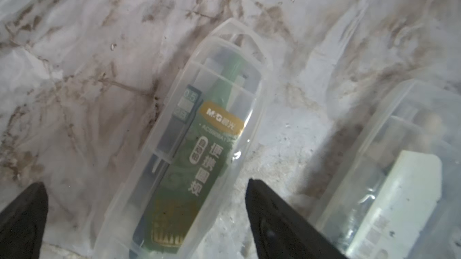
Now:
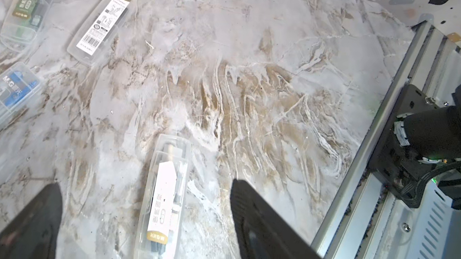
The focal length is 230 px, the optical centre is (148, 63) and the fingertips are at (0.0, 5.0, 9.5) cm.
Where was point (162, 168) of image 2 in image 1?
[407, 165]
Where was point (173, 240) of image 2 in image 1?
out of view
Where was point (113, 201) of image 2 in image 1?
[255, 175]
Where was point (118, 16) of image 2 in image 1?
out of view
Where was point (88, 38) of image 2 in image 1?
out of view
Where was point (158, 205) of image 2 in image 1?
[373, 238]
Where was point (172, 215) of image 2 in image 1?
out of view
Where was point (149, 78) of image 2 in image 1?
out of view
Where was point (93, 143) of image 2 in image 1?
[238, 53]
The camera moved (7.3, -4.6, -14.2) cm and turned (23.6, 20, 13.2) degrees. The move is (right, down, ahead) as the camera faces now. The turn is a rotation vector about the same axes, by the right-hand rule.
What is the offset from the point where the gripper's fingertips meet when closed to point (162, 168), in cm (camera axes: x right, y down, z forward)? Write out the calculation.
In image 1: (407, 165)
Lens distortion: small
Corrected for the turn = (407, 165) rotated by (-23.6, -20, -13.2) degrees = (327, 197)
Shift in x = 327 - 162 = 165 px
Pixels from centre = 327 - 148 = 179 px
Depth = (focal length * move right - pixels from centre * move ahead) / shift = (230 * 7.3 - 179 * (-14.2)) / 165 = (1679 - (-2541.8)) / 165 = 4220.8 / 165 = 25.6 cm
Right of the camera ≈ 1.5 cm
Down from the camera ≈ 11.0 cm
Offset = (right, down, depth) - fingertips = (1.5, 11.0, 25.6) - (0.0, 5.0, 9.5) = (1.5, 6.0, 16.1) cm
Is that point where the fingertips would close? no
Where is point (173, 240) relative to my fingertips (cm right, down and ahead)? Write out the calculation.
In image 1: out of view, so can't triangulate
Depth ≈ 23.5 cm
Right of the camera ≈ 2.6 cm
Down from the camera ≈ 16.9 cm
Offset = (right, down, depth) - fingertips = (2.6, 16.9, 23.5) - (0.0, 5.0, 9.5) = (2.6, 11.9, 14.0) cm
Is that point where the fingertips would close? no
